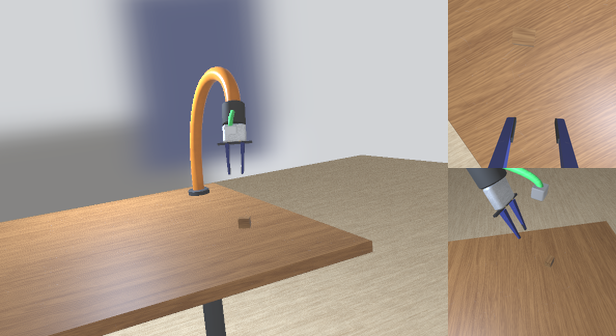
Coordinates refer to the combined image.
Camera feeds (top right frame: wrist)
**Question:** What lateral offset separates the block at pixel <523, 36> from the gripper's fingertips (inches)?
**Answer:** My estimate is 0.8 inches left.

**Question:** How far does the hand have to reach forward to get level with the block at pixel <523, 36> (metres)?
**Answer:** The block at pixel <523, 36> is 0.137 metres ahead.

